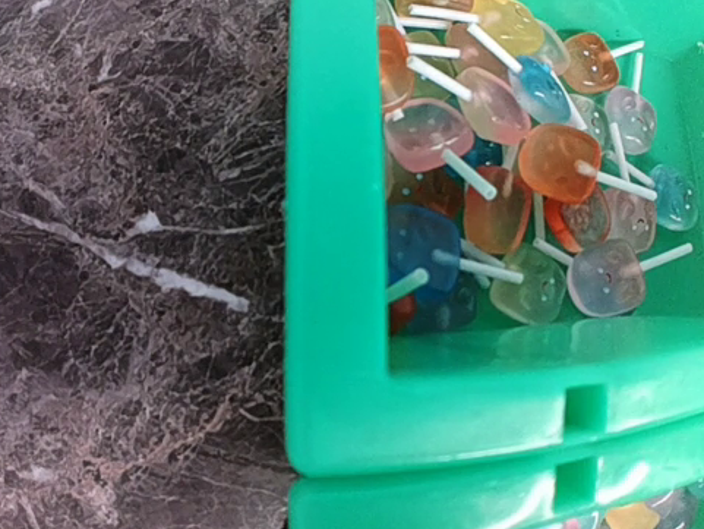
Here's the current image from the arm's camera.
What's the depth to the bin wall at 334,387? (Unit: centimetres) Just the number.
5.0
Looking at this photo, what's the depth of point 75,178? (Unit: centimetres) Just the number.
14.5
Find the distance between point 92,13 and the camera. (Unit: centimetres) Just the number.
14.3
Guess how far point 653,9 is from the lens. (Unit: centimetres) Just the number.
13.6
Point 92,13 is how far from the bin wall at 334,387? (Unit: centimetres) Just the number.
16.2
